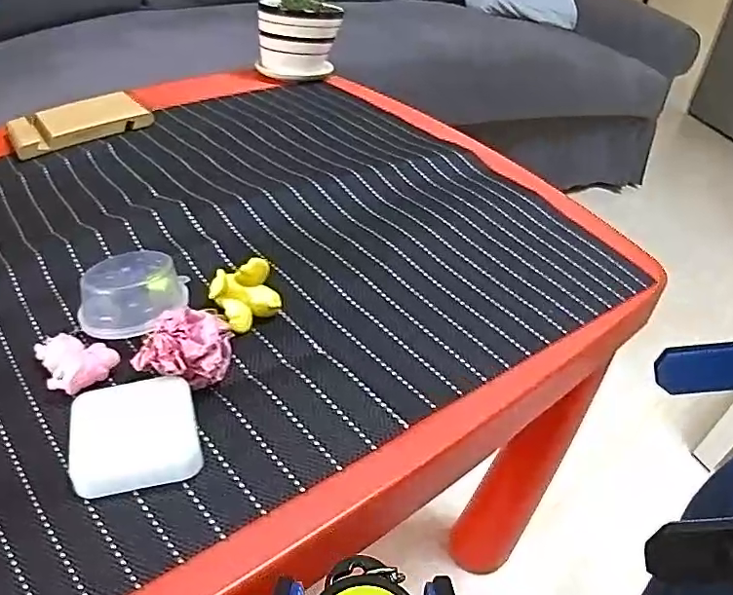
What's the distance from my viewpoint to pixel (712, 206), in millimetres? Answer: about 1975 millimetres
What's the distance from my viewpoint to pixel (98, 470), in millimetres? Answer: about 214 millimetres
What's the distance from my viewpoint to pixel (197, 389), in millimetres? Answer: about 276 millimetres
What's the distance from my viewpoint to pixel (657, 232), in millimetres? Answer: about 1644 millimetres
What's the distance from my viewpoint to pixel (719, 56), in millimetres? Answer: about 2870 millimetres
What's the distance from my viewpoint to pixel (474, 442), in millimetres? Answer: about 291 millimetres
